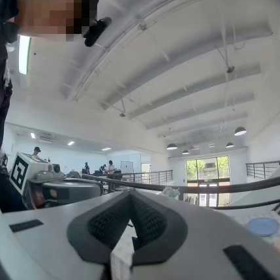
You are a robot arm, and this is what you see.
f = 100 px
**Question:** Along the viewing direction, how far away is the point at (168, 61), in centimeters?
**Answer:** It's roughly 210cm from the lens.

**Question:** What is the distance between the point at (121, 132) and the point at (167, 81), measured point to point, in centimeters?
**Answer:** About 281cm, straight-line.

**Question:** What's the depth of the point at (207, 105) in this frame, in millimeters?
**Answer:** Maybe 3970mm.

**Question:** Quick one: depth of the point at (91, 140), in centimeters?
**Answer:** Its depth is about 337cm.

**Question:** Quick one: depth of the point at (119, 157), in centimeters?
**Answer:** That's 735cm.

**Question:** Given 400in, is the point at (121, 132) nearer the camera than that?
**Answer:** Yes

